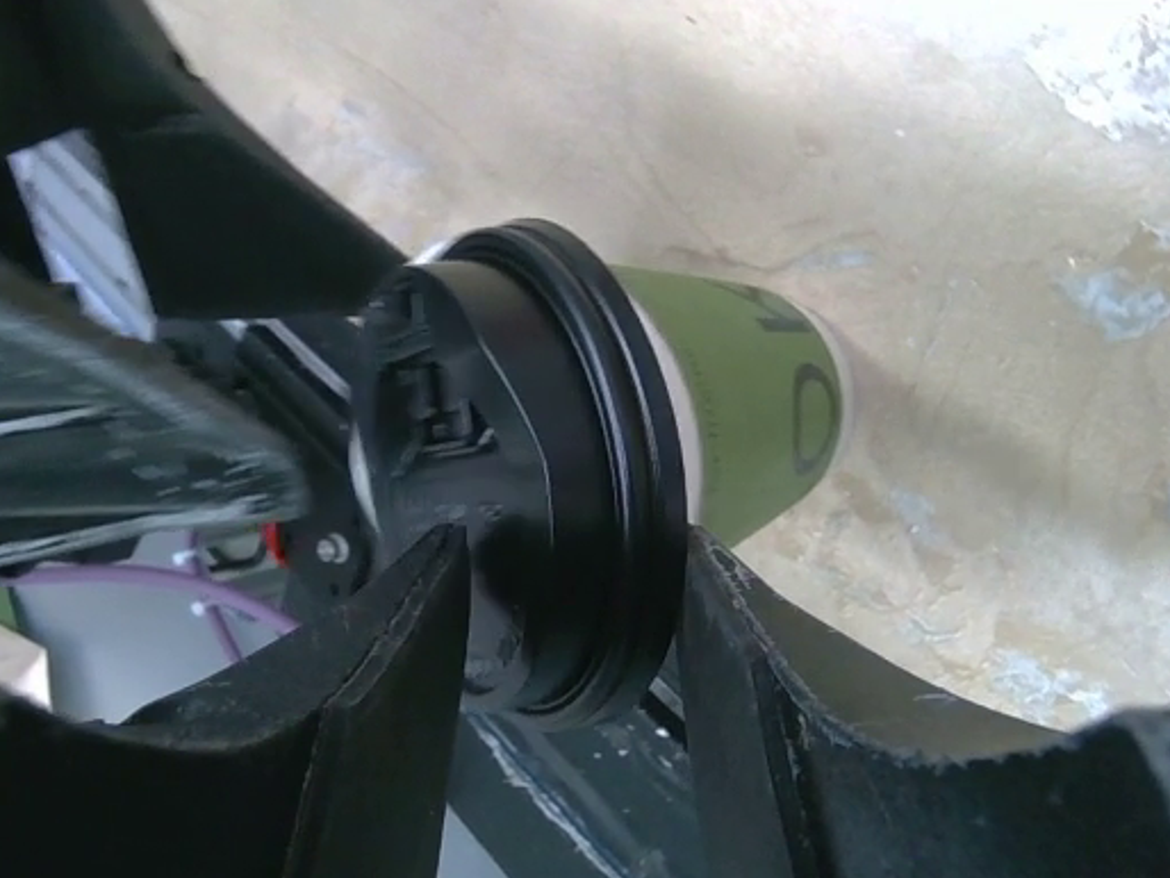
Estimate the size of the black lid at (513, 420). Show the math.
Physical size ≈ 8.7 cm
Endpoints: (467, 237), (588, 720)
Size in the image = sqrt((588 - 467)^2 + (720 - 237)^2) = 498 px
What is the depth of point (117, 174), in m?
0.22
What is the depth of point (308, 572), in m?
0.42
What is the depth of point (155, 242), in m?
0.23
